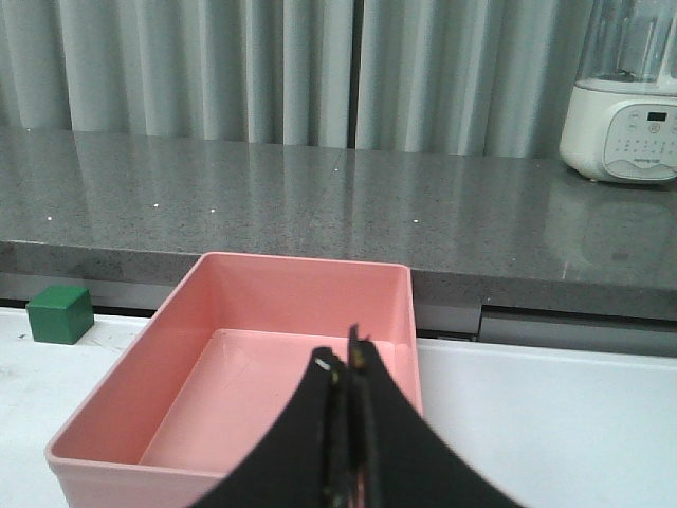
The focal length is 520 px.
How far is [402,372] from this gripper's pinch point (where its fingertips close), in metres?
0.403

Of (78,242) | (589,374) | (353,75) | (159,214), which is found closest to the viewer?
(589,374)

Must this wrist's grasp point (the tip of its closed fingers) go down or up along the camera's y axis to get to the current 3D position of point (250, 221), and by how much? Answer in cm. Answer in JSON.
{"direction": "up", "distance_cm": 6.0}

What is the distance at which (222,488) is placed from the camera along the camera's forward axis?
0.217 ft

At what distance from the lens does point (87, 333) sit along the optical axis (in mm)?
631

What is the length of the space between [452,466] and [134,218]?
72.3 cm

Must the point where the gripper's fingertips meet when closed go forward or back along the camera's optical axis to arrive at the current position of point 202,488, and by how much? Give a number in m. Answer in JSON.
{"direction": "forward", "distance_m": 0.206}

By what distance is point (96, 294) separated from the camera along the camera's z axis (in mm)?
665

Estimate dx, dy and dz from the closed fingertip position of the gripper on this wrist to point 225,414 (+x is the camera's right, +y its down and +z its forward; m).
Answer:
(-0.108, 0.134, 0.388)

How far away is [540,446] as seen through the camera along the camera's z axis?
0.492 m

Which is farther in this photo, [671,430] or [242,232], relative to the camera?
[242,232]

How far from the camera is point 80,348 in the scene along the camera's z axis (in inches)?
23.76

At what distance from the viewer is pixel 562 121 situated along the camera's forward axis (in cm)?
115.7

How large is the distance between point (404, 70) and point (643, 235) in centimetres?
60.7

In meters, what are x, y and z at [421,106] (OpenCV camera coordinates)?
(0.190, -0.297, 1.145)

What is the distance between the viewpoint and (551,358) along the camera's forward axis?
0.622 meters

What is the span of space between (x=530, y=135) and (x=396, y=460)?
3.920ft

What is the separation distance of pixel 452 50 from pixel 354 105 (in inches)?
9.32

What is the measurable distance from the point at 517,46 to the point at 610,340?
714mm

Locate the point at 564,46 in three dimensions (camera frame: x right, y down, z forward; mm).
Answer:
(479, -409, 1098)

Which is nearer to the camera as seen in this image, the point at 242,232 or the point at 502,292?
the point at 502,292

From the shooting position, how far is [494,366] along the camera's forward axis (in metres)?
0.602

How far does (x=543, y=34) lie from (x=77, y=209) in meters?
0.930

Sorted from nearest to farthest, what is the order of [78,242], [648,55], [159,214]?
[78,242]
[159,214]
[648,55]

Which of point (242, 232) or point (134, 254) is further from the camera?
point (242, 232)

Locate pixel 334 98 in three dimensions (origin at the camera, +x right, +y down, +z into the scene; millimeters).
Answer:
(-1, -318, 1164)

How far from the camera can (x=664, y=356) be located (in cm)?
63.5
